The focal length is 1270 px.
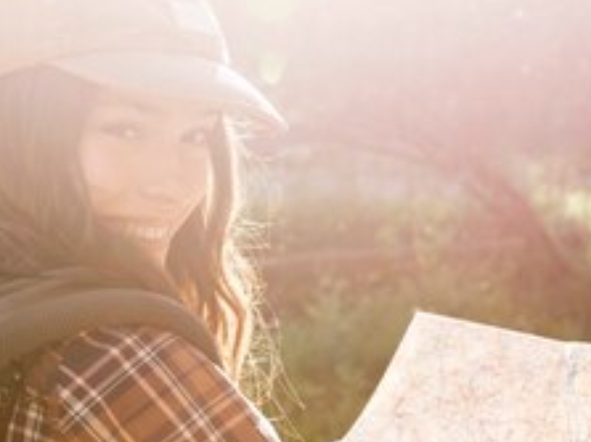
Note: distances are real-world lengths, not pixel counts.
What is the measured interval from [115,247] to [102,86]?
19cm

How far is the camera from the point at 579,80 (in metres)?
10.8

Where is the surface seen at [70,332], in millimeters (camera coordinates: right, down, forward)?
(-217, 107, 1219)

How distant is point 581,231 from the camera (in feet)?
40.4

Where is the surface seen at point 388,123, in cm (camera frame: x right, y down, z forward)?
(75, -79, 1039)

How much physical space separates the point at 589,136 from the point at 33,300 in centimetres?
1321

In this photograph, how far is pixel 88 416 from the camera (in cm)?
120

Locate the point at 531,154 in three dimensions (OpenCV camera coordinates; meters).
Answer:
(2.77, -0.77, 15.09)

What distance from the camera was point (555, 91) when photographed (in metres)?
10.9

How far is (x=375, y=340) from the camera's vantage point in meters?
8.77

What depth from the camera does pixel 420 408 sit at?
190 cm

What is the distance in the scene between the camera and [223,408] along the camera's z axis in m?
1.24

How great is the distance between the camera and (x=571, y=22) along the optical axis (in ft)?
32.6

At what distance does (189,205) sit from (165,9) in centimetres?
24

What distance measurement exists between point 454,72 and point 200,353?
29.6ft

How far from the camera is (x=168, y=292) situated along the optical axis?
1494 millimetres

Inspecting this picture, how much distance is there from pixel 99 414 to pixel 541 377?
795 mm

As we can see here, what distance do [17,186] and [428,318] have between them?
71 centimetres
